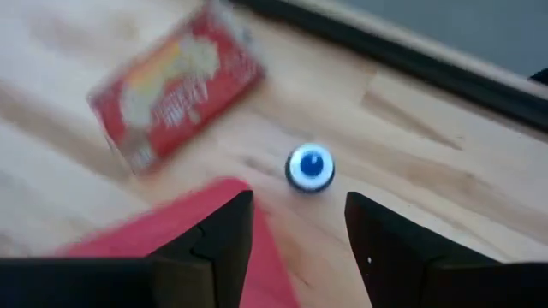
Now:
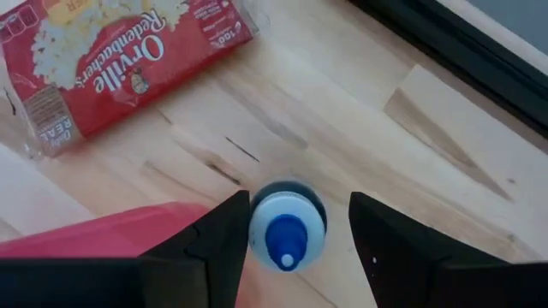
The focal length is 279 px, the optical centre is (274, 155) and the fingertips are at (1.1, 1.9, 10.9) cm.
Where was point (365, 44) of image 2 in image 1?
[339, 66]
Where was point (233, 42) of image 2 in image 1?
[251, 80]
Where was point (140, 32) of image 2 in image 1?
[190, 84]
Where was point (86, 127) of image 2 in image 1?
[161, 151]
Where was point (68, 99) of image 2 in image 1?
[147, 135]
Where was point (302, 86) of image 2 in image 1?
[303, 101]
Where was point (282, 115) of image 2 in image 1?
[293, 122]
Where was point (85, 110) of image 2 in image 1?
[159, 140]
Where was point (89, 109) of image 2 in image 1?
[162, 139]
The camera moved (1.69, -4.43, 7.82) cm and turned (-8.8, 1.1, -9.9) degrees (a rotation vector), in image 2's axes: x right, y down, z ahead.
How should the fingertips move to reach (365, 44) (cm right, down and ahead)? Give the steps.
Same point in image 1: (339, 66)
Lens distortion: small
Corrected for the turn = (339, 66) rotated by (8.8, -1.1, 9.9) degrees = (356, 30)
Disparity in y = 30 - 44 = -14 px
Pixels from centre = 30 - 155 = -125 px
Depth = (focal length × move down - pixels from centre × move ahead) / disparity = (279 × (-4.43) - (-125) × 7.82) / (-14) = (-1235.97 - (-977.5)) / (-14) = -258.47 / (-14) = 18.5 cm
Right of the camera = (x - centre x) × depth / focal length = (365 - 274) × 18.5 / 279 = 6.0 cm
Down from the camera = (y - centre y) × depth / focal length = (44 - 155) × 18.5 / 279 = -7.4 cm
From the fingertips = (right, down, depth) - fingertips = (6.0, -7.4, 18.5) - (1.1, 1.9, 10.9) = (4.9, -9.3, 7.6) cm
Would closing now pinch that exact spot? no
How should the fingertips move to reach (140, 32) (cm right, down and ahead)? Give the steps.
Same point in image 1: (190, 84)
Lens distortion: small
Corrected for the turn = (190, 84) rotated by (8.8, -1.1, 9.9) degrees = (197, 21)
Disparity in x = 197 - 140 = 57 px
Pixels from centre = 197 - 274 = -77 px
Depth = (focal length × move right - pixels from centre × move ahead) / disparity = (279 × 1.69 - (-77) × 7.82) / 57 = (471.51 - (-602.14)) / 57 = 1073.65 / 57 = 18.8 cm
Right of the camera = (x - centre x) × depth / focal length = (140 - 274) × 18.8 / 279 = -9.0 cm
Down from the camera = (y - centre y) × depth / focal length = (32 - 155) × 18.8 / 279 = -8.3 cm
From the fingertips = (right, down, depth) - fingertips = (-9.0, -8.3, 18.8) - (1.1, 1.9, 10.9) = (-10.1, -10.2, 7.9) cm
Would closing now pinch that exact spot? no
